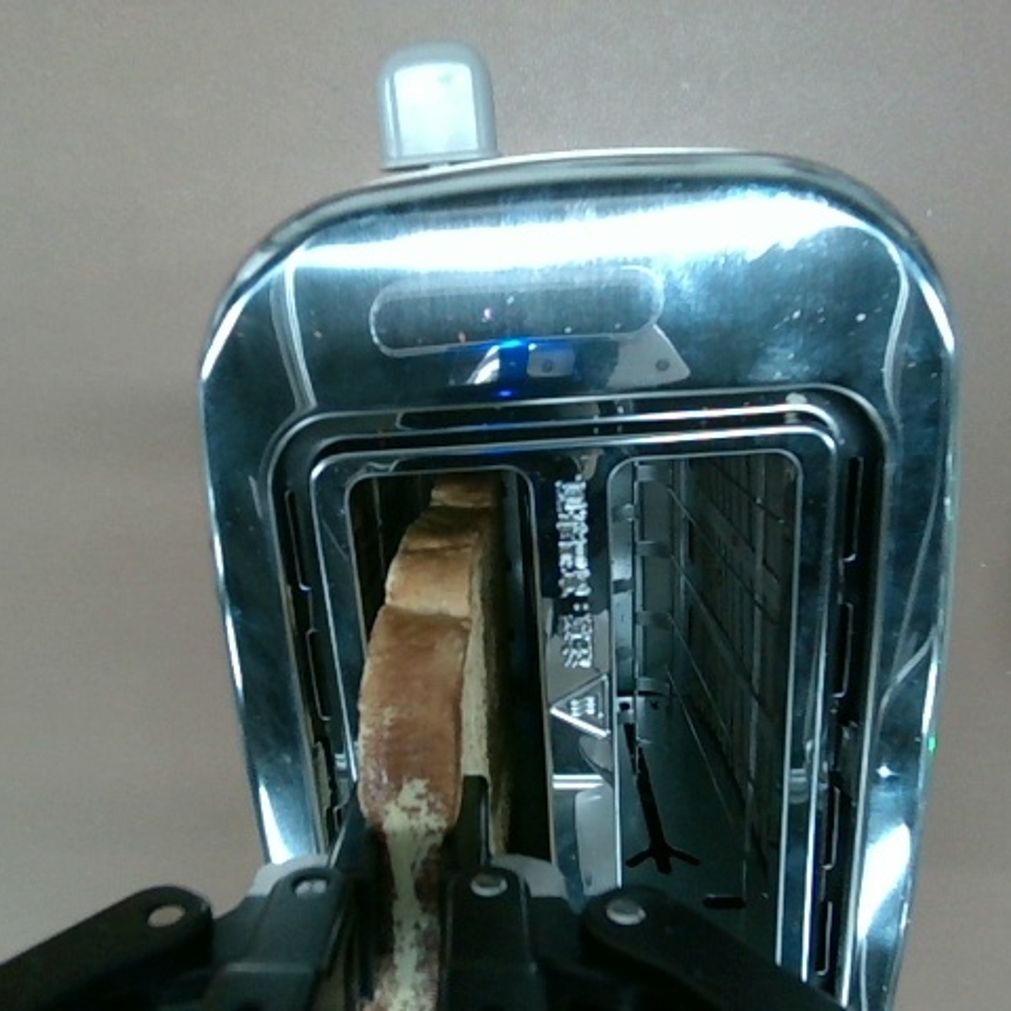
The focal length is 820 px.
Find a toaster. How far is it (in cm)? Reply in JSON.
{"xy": [689, 348], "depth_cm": 14.8}
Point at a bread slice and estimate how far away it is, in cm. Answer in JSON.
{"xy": [432, 658], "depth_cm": 14.5}
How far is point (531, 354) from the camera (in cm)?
15.0
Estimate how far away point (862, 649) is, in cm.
16.7
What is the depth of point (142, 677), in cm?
38.6
